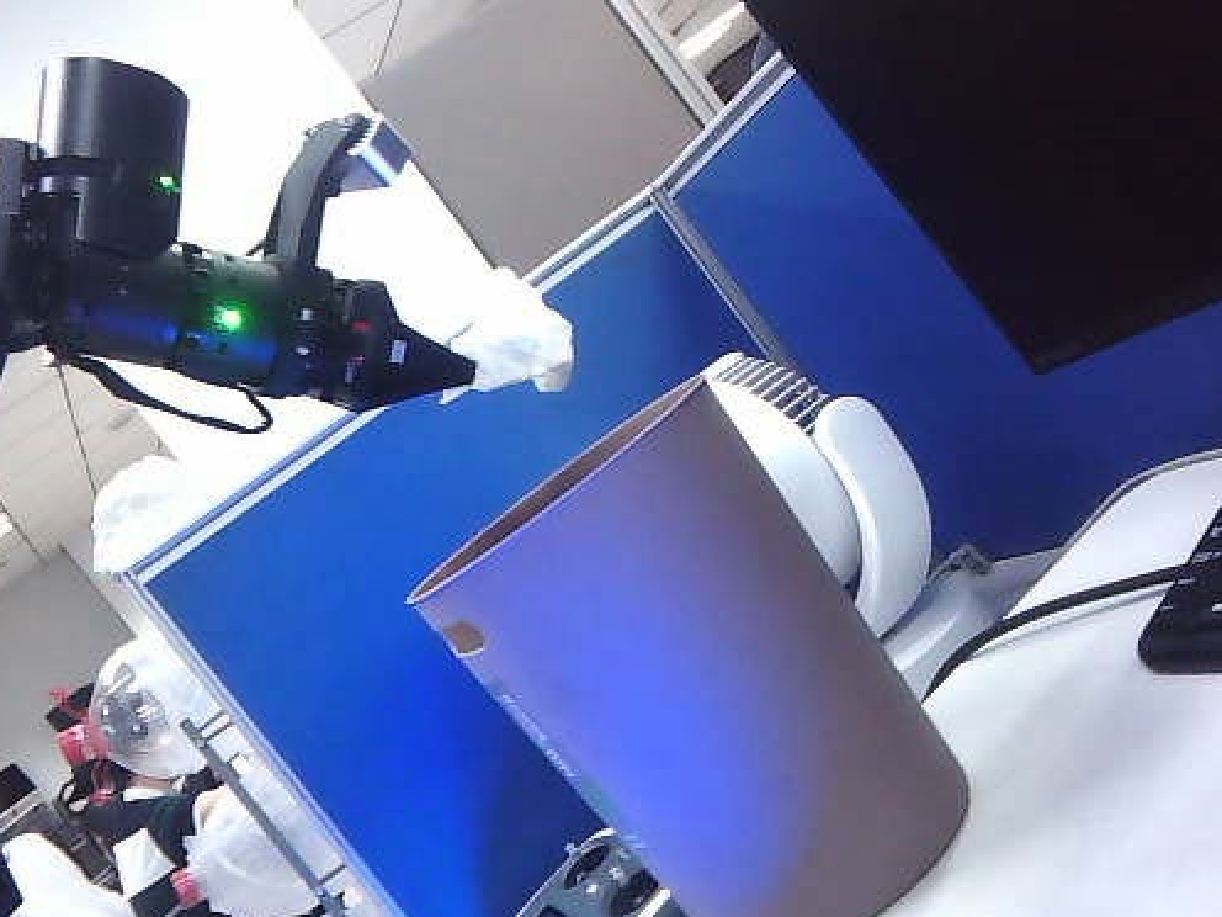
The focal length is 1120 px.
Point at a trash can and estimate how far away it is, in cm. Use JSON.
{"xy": [649, 610], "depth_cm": 51.5}
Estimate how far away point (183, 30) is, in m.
2.141
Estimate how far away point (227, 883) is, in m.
1.852
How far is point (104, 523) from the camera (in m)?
2.112
